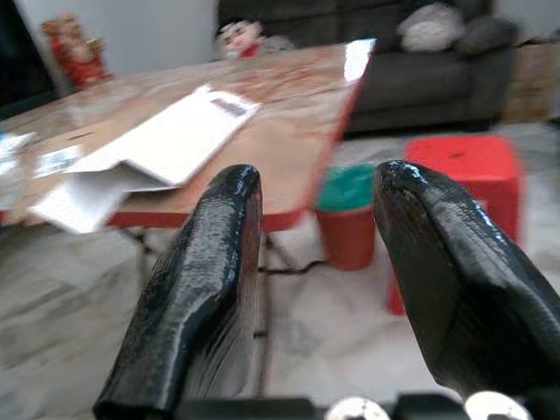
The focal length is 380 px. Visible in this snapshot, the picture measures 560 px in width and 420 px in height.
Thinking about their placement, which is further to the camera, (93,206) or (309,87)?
(309,87)

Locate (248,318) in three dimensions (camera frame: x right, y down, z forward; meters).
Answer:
(-0.006, 0.019, 0.067)

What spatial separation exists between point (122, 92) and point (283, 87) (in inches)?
19.87

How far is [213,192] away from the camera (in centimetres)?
7.4

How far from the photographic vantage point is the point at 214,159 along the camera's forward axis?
0.433m

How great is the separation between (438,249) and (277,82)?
70.6 centimetres

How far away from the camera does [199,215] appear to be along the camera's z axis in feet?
0.220

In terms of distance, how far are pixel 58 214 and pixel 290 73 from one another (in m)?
0.564

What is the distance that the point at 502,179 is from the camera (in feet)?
2.736

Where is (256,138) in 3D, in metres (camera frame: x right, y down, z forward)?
(-0.030, -0.090, 0.468)

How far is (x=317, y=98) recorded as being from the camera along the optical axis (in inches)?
22.67

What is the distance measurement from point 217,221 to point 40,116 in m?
1.039

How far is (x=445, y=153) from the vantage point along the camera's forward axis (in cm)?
97.8

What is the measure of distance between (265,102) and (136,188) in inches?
12.32

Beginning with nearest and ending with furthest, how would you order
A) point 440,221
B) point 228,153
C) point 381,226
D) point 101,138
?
point 440,221, point 381,226, point 228,153, point 101,138

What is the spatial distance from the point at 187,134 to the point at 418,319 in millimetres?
418

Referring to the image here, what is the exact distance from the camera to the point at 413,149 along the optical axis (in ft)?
3.368

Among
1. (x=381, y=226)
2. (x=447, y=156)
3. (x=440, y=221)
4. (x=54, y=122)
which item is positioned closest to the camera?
(x=440, y=221)

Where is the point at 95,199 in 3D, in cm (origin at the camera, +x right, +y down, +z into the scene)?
(-18.3, -1.1, 37.1)

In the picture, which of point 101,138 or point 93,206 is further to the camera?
point 101,138

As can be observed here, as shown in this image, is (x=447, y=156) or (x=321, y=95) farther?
(x=447, y=156)

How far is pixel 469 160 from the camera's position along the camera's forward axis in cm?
92.5

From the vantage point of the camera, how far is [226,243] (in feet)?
0.201
